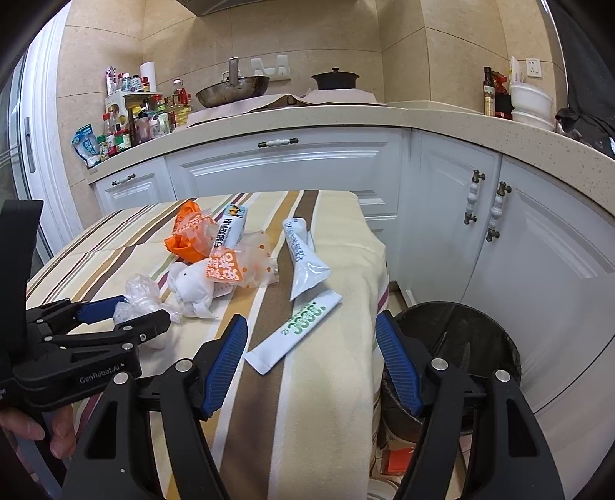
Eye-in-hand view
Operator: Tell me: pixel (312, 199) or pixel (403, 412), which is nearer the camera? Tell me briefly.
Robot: That would be pixel (403, 412).
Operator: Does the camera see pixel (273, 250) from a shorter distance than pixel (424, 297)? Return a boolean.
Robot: True
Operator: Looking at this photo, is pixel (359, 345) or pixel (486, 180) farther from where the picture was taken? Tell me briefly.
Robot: Pixel (486, 180) is further.
